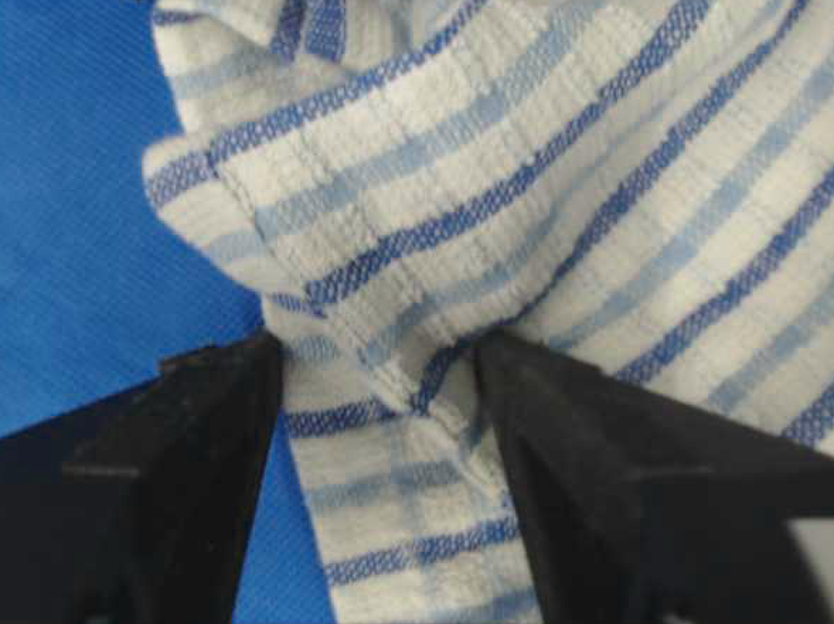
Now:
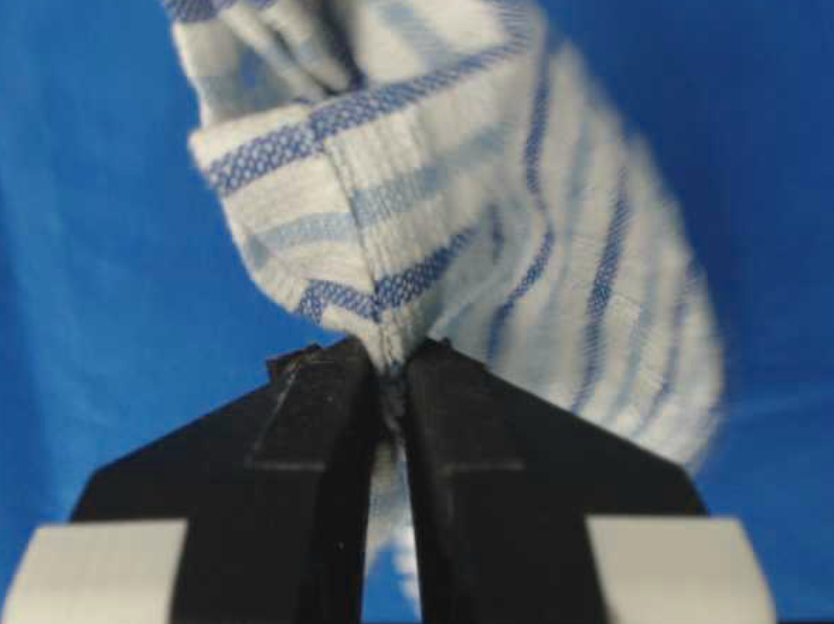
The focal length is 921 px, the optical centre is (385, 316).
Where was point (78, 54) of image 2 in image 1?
out of view
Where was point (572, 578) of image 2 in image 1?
on the gripper
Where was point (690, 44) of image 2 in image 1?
out of view
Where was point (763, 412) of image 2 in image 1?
out of view
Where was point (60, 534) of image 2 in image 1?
out of view
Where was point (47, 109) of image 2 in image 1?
out of view
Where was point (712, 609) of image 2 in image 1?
out of view
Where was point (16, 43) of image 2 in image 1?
out of view
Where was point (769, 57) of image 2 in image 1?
out of view
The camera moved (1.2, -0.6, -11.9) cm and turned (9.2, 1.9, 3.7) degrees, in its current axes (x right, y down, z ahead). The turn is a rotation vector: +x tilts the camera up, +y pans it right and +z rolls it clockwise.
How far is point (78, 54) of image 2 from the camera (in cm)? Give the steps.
Same point in image 1: out of view, so can't triangulate
Depth by eye ≈ 29.5 cm
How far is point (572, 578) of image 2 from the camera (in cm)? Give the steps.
Same point in image 1: it moves with the camera, so can't triangulate
Depth by eye ≈ 6.7 cm
